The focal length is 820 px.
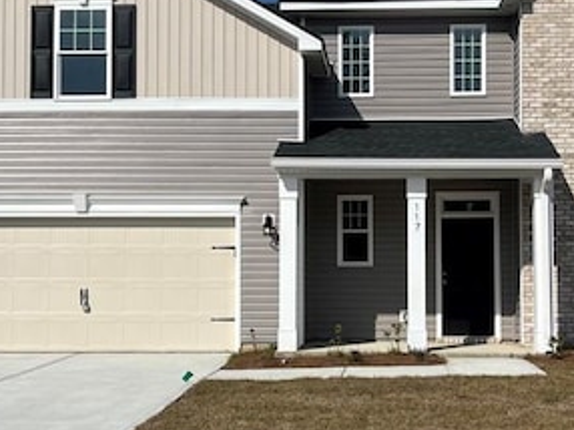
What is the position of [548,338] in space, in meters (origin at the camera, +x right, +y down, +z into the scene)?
(4.29, 2.02, 13.10)

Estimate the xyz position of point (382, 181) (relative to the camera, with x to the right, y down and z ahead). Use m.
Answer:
(1.78, -0.61, 15.16)

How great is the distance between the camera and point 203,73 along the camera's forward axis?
14360 mm

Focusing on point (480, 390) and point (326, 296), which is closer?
point (480, 390)

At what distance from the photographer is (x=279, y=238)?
13751mm

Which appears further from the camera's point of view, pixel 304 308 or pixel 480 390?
pixel 304 308

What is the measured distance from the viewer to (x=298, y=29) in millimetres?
14057

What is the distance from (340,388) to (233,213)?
191 inches

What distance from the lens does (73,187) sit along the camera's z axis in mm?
14386

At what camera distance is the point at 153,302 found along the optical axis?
14.3 m

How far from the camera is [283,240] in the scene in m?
13.5

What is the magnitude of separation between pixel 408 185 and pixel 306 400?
4.98m

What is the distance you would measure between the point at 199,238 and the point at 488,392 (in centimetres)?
627

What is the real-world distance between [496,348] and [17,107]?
922 cm

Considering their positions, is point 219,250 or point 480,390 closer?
point 480,390

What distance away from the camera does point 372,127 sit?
15352 millimetres

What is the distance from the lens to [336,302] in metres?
15.2

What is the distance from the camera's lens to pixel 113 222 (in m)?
14.4

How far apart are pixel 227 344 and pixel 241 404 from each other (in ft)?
15.9

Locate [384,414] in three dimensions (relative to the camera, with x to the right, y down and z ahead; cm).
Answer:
(103, 211, 855)

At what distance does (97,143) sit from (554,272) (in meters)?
8.15
